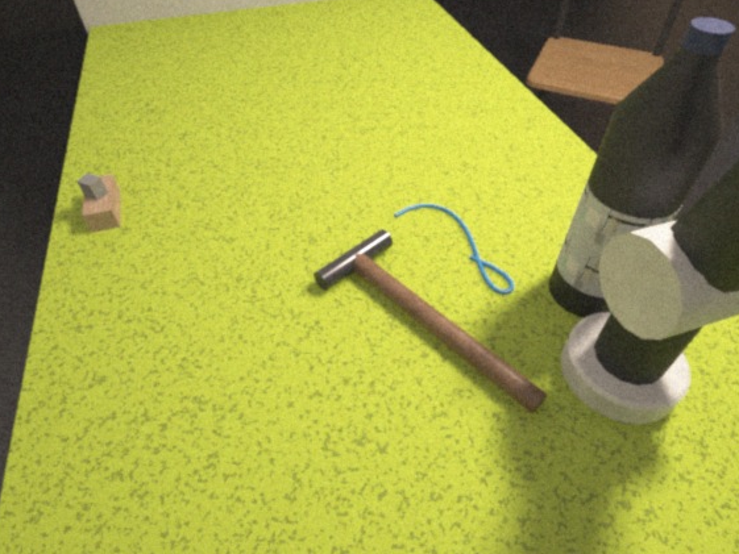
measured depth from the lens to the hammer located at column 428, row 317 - 551 mm
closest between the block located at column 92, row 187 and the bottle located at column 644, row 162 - the bottle
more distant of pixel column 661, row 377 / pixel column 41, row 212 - pixel column 41, row 212
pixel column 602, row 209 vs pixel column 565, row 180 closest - pixel column 602, row 209
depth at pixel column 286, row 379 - 528 mm
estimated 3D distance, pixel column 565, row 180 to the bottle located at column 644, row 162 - 335 mm
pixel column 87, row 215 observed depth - 660 mm
